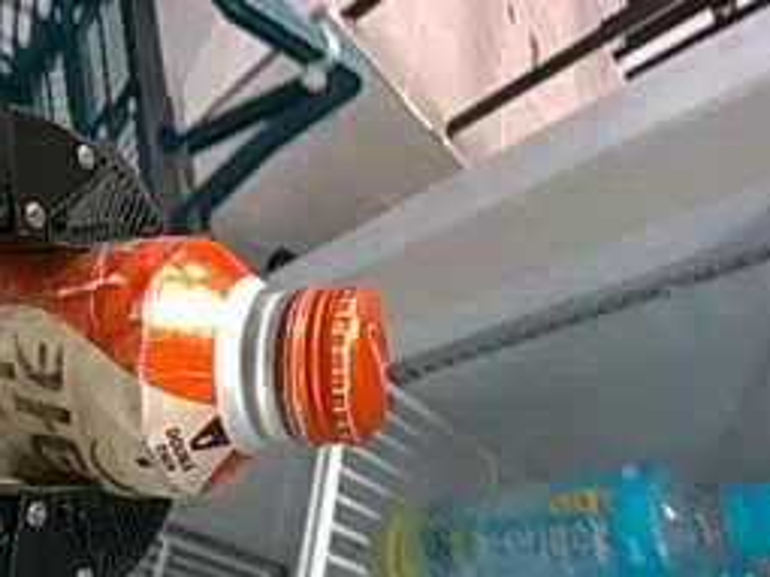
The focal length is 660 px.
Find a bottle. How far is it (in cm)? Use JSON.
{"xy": [107, 367], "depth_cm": 12.8}
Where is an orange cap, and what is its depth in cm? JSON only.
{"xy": [333, 354], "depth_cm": 12.7}
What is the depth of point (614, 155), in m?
0.29
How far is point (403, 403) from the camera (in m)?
0.46
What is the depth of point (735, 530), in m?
0.28
